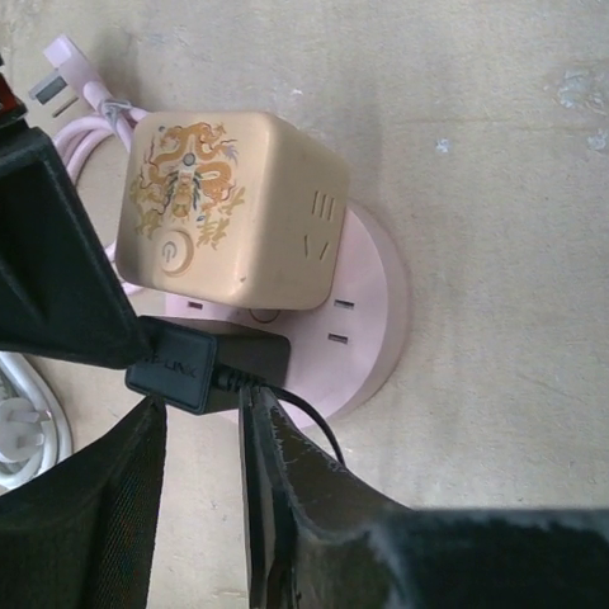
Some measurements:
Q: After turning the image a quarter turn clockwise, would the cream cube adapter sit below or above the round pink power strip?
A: Above.
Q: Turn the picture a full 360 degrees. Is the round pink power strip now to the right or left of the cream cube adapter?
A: Right.
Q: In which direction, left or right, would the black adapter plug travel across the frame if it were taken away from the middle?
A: Left.
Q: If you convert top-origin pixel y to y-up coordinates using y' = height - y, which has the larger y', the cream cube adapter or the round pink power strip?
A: The cream cube adapter.
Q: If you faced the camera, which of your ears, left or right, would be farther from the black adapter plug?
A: Left.
